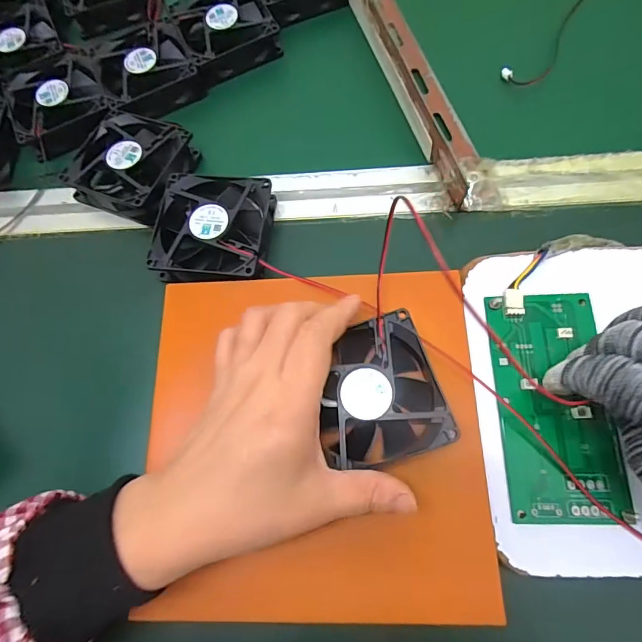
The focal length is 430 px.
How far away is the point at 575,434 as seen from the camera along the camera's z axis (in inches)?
9.76

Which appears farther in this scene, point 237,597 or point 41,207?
point 41,207

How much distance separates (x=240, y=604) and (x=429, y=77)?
0.414 m

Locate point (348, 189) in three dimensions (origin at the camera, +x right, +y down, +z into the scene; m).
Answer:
(0.022, -0.104, 0.339)

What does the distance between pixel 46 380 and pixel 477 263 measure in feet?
1.369

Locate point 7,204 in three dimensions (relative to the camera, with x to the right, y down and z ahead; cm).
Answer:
(-30.8, -11.4, 42.0)

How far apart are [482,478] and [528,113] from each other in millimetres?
457

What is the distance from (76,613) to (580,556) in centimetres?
25.7

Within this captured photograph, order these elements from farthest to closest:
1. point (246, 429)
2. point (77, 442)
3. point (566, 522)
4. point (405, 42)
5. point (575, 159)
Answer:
point (77, 442) > point (405, 42) > point (575, 159) > point (566, 522) > point (246, 429)

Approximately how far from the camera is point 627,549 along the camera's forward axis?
0.230 meters

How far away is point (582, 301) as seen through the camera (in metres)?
0.274

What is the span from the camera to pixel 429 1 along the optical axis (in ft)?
1.689

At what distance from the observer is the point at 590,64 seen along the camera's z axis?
46.1cm

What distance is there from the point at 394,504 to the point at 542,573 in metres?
0.095

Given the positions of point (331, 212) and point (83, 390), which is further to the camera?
point (83, 390)

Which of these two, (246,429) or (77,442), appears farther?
(77,442)

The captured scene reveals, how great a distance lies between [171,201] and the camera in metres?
0.321

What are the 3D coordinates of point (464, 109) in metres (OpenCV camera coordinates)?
(0.180, -0.265, 0.535)

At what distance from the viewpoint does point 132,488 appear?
213 mm

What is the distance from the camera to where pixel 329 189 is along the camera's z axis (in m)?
0.340

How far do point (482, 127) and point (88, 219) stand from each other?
1.522 ft

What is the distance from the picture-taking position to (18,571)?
0.191 meters

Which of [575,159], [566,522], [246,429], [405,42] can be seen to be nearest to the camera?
[246,429]
